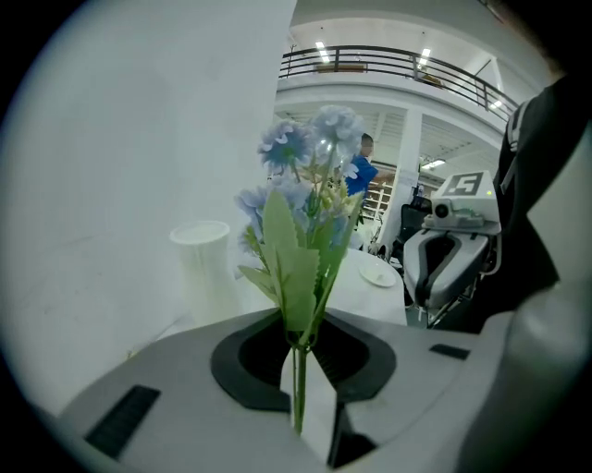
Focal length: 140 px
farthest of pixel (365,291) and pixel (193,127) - Pixel (365,291).
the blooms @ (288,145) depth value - 98 mm.
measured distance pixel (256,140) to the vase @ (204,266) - 380 mm.
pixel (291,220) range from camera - 87 mm.
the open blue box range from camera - No open blue box in this image.
